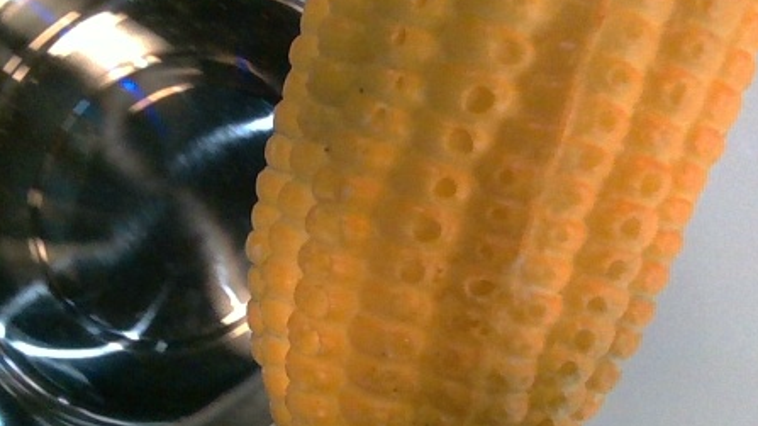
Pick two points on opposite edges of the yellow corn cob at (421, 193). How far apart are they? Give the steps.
True size ~ 4.3 cm
Opposite edges: (269, 147), (666, 269)
Size in the image = sqrt((666 - 269)**2 + (269 - 147)**2) = 415 px
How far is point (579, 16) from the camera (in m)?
0.061
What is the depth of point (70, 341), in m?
0.286
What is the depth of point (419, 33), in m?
0.063
